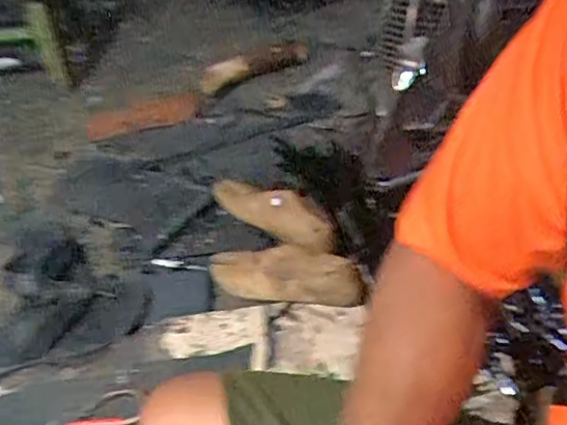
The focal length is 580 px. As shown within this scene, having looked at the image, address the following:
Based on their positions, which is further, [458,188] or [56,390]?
[56,390]

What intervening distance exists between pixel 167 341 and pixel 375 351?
0.451 metres

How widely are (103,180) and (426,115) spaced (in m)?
0.522

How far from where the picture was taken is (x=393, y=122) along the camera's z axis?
894 mm

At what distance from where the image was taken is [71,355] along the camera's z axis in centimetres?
76.1

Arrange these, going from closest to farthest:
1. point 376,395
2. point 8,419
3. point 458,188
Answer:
point 376,395, point 458,188, point 8,419

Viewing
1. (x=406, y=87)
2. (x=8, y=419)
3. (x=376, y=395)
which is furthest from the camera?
(x=406, y=87)

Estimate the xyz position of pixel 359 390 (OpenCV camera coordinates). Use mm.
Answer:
(44, 103, 334)

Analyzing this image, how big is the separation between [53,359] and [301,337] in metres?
0.329

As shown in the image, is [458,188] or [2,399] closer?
[458,188]

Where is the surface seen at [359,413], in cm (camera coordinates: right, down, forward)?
(4.2, 11.2, 31.9)

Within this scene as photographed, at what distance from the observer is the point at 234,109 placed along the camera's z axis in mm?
817

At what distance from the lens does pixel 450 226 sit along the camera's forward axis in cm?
36.8

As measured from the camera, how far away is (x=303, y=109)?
0.911 meters

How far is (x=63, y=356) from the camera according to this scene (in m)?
0.760

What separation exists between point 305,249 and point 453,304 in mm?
454

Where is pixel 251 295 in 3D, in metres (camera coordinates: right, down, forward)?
(-0.046, 0.119, 0.821)

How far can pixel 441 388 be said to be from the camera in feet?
1.121

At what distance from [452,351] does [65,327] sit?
0.611 meters

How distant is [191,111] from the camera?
0.771 meters

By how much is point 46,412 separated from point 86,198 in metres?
0.352

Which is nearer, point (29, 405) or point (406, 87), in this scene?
point (29, 405)

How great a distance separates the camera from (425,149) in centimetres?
96.2
